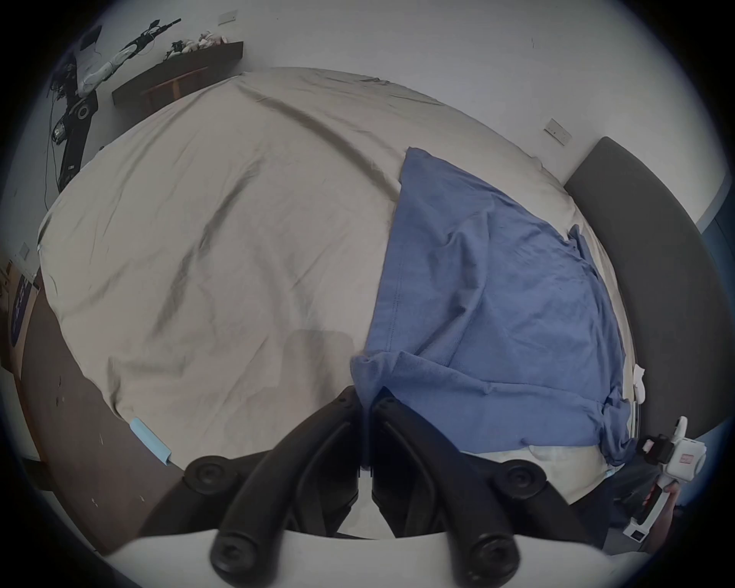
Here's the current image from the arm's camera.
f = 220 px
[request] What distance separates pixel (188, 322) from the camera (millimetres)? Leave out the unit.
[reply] 140
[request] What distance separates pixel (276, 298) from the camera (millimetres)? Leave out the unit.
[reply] 171
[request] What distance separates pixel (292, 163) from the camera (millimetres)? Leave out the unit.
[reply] 255
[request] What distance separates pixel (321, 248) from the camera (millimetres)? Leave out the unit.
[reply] 202
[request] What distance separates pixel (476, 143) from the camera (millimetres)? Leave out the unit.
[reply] 551
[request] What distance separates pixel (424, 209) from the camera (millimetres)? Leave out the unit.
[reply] 267
